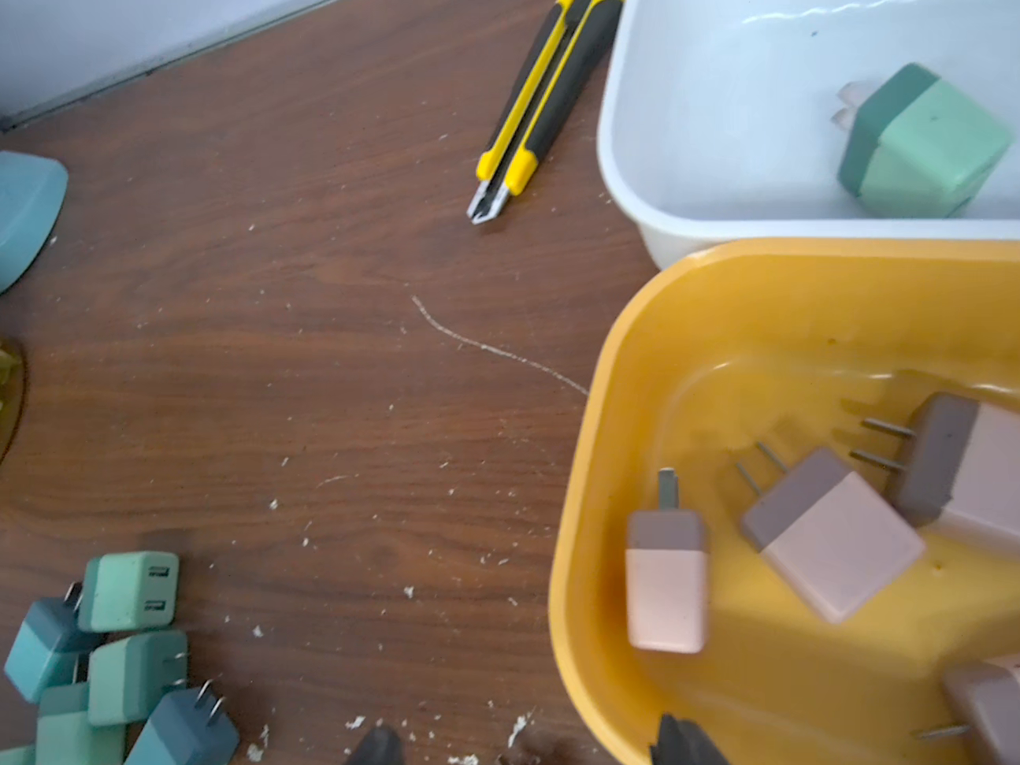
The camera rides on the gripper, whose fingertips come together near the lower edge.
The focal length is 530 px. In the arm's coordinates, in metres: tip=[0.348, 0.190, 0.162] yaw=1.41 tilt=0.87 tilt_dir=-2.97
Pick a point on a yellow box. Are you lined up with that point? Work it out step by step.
Yellow box: at (584, 503)
Spot straight below the gripper: (606, 716)
Gap right in the picture ≈ -0.005 m
Gap up in the picture ≈ 0.063 m
Picture right, in the arm's axes = (cos(yaw), sin(yaw)) = (cos(1.41), sin(1.41)) = (0.160, 0.987)
Picture up, in the arm's axes = (-sin(yaw), cos(yaw)) = (-0.987, 0.160)
Move = gap right × picture right + gap up × picture up = -0.005 × (0.160, 0.987) + 0.063 × (-0.987, 0.160) = (-0.063, 0.005) m
Goal = tip + move = (0.348, 0.190) + (-0.063, 0.005) = (0.285, 0.195) m
Distance to move = √((-0.063)² + 0.005²) = 0.063 m
Lined up (within 0.02 m)? 0.063 ≥ 0.02, so no
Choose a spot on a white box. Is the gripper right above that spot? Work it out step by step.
White box: at (641, 160)
Spot straight below the gripper: (606, 716)
Gap right in the picture ≈ 0.023 m
Gap up in the picture ≈ 0.212 m
Picture right, in the arm's axes = (cos(yaw), sin(yaw)) = (cos(1.41), sin(1.41)) = (0.160, 0.987)
Picture up, in the arm's axes = (-sin(yaw), cos(yaw)) = (-0.987, 0.160)
Move = gap right × picture right + gap up × picture up = 0.023 × (0.160, 0.987) + 0.212 × (-0.987, 0.160) = (-0.206, 0.057) m
Goal = tip + move = (0.348, 0.190) + (-0.206, 0.057) = (0.142, 0.247) m
Distance to move = √((-0.206)² + 0.057²) = 0.214 m
Lined up (within 0.02 m)? 0.214 ≥ 0.02, so no
